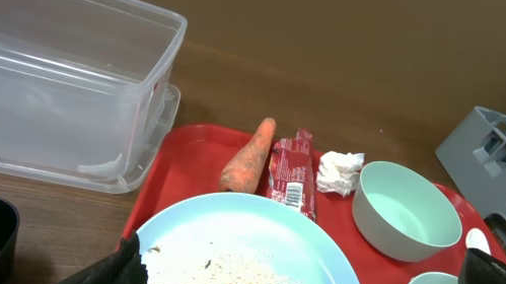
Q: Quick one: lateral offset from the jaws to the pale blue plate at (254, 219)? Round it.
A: 4cm left.
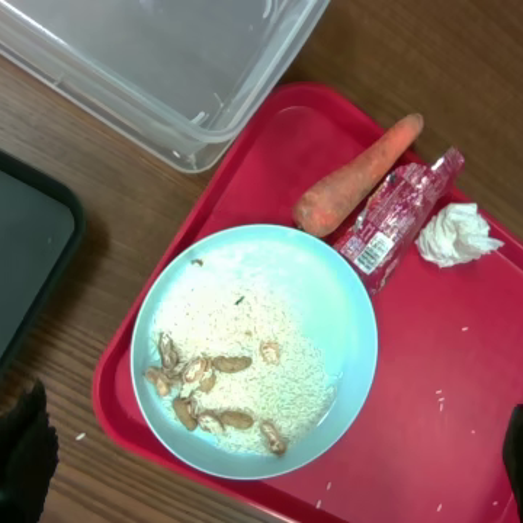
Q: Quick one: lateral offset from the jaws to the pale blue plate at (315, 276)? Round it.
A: 3cm right.
